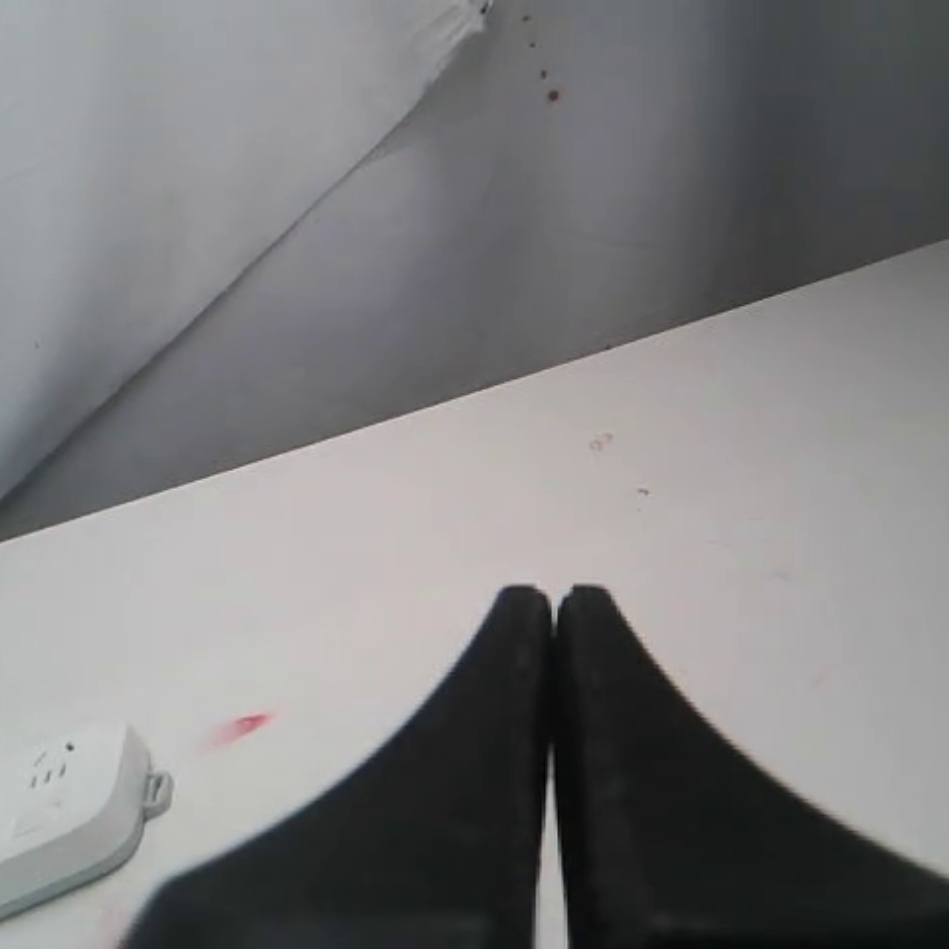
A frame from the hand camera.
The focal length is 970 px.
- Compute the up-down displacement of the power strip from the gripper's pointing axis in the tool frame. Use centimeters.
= down: 20.5
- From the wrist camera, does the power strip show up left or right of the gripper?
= left
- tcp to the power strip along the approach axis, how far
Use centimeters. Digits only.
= 21.2
